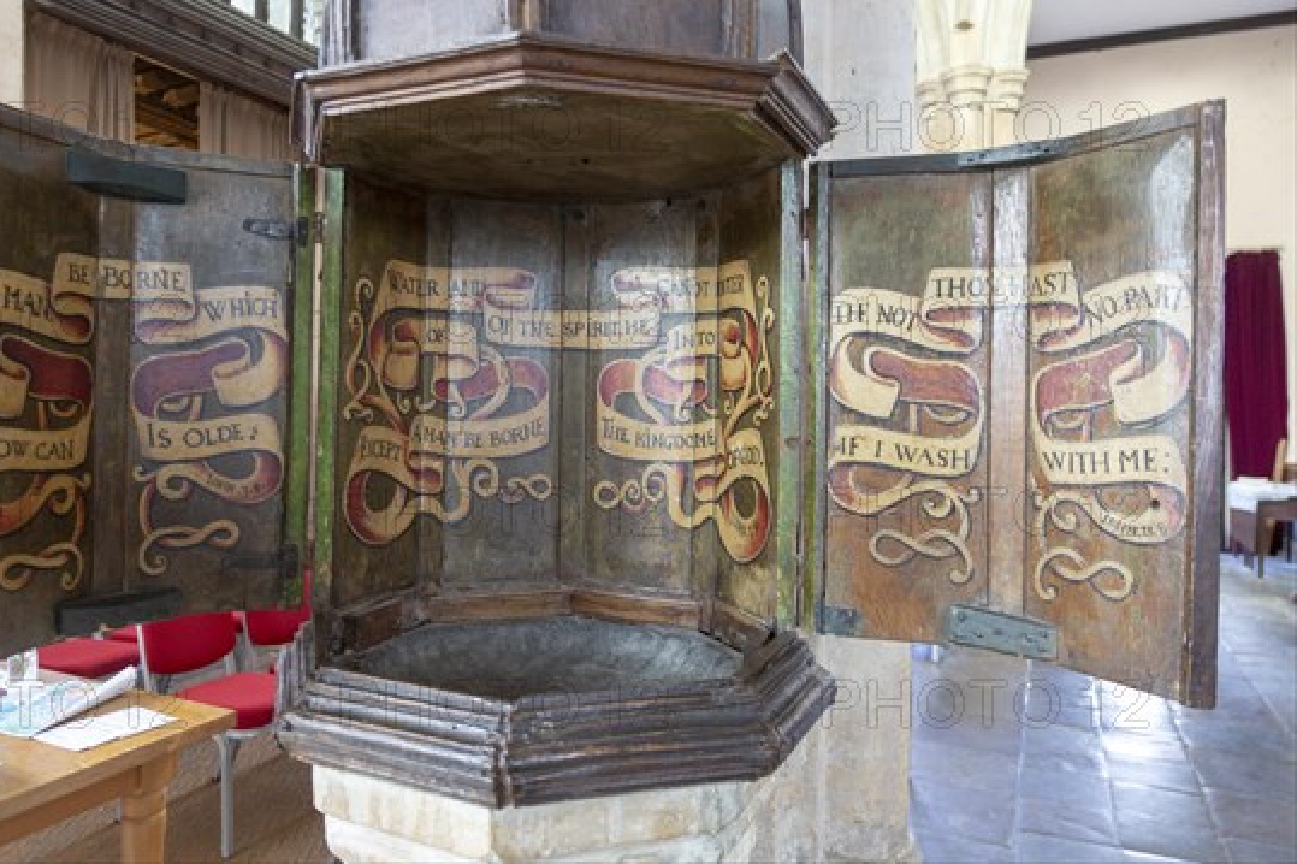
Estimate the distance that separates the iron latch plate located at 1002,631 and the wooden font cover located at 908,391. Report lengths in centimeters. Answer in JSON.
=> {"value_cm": 31.5}
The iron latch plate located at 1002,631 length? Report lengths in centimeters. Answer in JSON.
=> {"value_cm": 13.5}
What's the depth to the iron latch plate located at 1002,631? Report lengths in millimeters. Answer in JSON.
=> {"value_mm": 1520}
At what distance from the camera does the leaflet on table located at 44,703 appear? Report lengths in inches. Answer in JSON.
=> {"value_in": 79.1}
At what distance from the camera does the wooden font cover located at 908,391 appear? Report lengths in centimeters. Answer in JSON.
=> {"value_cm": 158.6}
